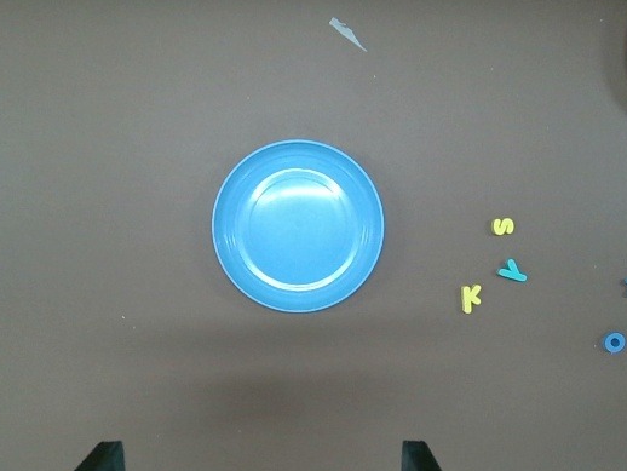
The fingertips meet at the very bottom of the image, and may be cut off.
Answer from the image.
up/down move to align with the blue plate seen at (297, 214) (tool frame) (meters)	0.097 up
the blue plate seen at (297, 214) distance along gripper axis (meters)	0.401
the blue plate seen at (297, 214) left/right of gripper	right
